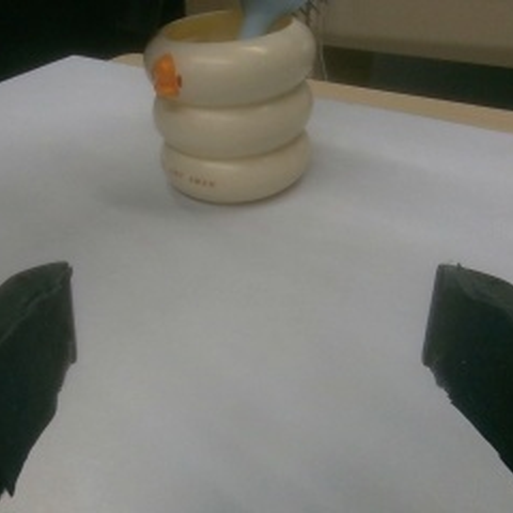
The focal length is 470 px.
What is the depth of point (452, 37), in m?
1.439
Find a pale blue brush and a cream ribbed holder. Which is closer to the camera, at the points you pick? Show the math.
Pale blue brush: at (253, 22), depth ≈ 28.7 cm
Cream ribbed holder: at (231, 88), depth ≈ 25.3 cm
Depths: 25.3 < 28.7
Closer to the camera: cream ribbed holder
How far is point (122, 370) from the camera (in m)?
0.210
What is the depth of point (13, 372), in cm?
6.9
